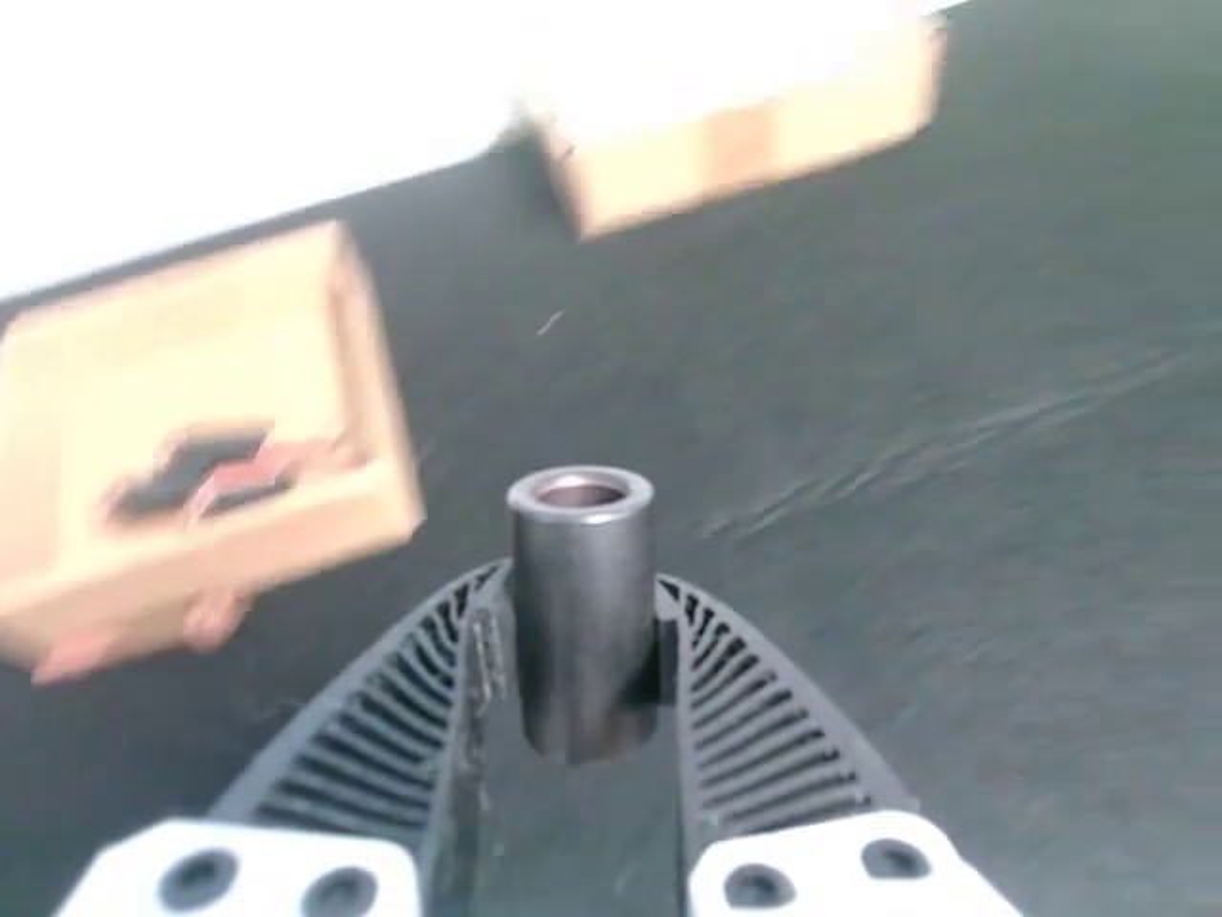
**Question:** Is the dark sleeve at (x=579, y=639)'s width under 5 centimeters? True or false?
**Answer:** True

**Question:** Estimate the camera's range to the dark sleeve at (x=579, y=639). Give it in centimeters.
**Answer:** 11.2 centimeters

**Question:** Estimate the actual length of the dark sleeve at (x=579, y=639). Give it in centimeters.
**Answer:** 4.1 centimeters

